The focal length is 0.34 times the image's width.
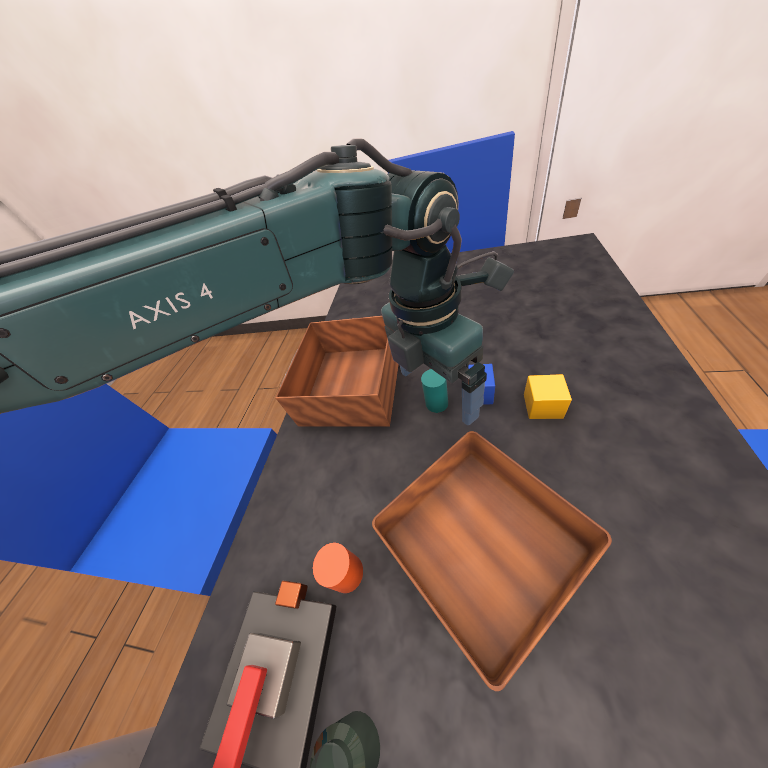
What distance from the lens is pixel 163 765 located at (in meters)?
0.30

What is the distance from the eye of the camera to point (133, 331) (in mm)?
139

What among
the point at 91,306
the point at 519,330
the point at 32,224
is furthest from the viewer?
the point at 32,224

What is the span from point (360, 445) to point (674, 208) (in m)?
1.77

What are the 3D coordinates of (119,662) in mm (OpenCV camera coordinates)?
(-932, 981, 1024)

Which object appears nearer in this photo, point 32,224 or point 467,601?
point 467,601

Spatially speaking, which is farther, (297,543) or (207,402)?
(207,402)

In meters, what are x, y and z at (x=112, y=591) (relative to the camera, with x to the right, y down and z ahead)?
(-1.112, 0.850, 1.190)

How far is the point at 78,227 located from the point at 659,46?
286.6cm

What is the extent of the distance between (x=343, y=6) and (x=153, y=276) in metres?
1.50

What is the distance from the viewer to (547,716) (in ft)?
0.88

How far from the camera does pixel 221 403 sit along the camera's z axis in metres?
1.79

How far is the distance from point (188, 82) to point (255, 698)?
190.5 cm

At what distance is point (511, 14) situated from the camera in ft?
3.13

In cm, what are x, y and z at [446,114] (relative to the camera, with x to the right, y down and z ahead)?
(24.9, -107.4, 115.8)

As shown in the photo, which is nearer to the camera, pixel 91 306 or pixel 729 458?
pixel 91 306

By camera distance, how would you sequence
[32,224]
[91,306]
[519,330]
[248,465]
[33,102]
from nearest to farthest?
[91,306]
[519,330]
[248,465]
[33,102]
[32,224]

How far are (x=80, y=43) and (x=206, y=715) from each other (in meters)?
2.13

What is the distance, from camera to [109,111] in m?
1.30

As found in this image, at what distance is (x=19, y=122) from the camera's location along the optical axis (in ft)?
4.51

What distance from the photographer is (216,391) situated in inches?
74.02

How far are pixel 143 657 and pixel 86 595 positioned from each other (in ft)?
1.44

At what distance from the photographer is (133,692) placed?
96.0 cm
